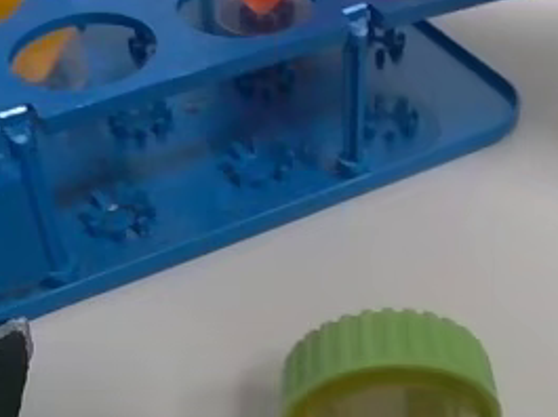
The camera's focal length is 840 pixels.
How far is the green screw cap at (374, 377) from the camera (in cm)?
13.3
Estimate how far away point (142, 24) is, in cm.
16.9
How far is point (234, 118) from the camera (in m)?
0.22
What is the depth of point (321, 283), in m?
0.18
